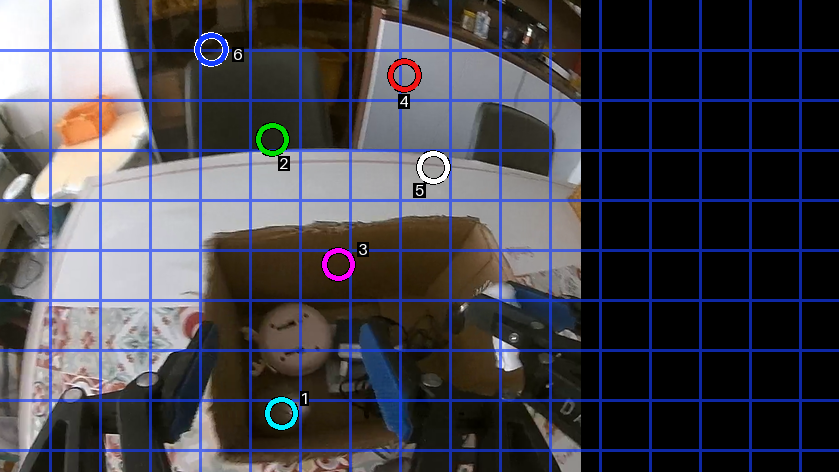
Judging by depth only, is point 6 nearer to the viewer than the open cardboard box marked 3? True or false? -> False.
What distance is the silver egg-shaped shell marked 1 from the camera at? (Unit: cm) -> 23.5cm.
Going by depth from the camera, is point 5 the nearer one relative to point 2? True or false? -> True.
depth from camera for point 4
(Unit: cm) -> 76.9cm.
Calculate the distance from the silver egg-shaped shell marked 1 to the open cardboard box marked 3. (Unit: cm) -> 15.9cm.
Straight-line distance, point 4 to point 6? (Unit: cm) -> 67.3cm.
